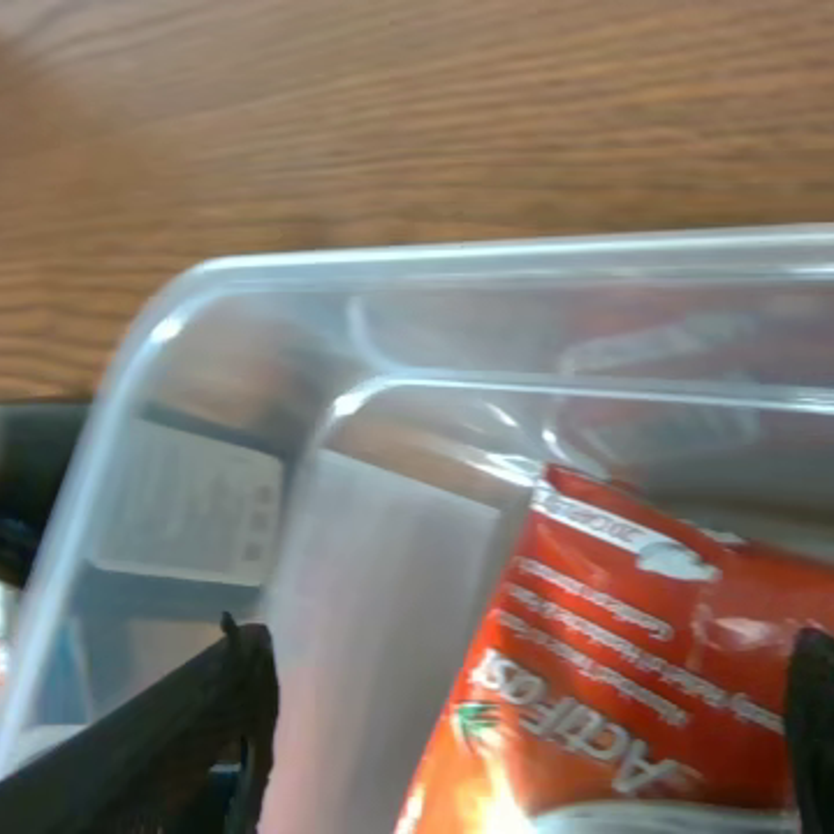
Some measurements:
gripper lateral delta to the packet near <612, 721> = Right 0.5 inches
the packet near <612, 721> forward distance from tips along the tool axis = 0.4 inches
